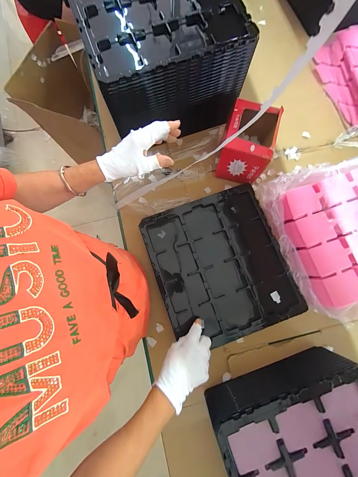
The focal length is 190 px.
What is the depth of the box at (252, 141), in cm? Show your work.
Edges: (258, 103), (239, 183)
Actual size ~ 23.3 cm
Apparent size = sqrt((258 - 239)**2 + (183 - 103)**2) = 82 px
Depth = focal length * actual size / apparent size = 190 * 23.3 / 82 = 54.0 cm
